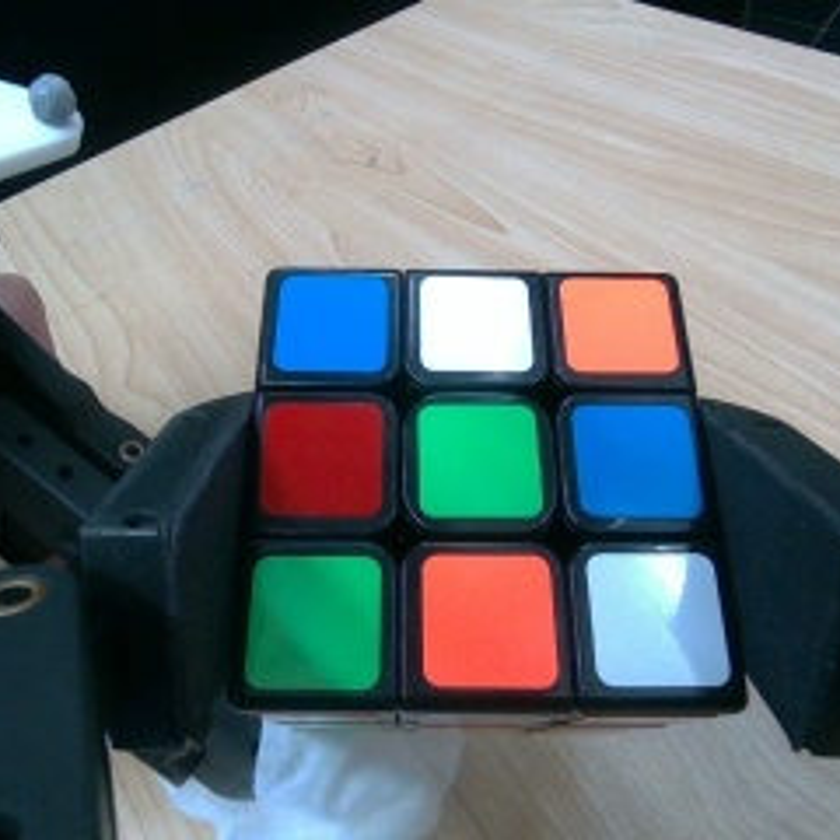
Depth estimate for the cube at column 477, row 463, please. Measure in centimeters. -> 8.1
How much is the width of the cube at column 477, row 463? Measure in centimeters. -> 4.8
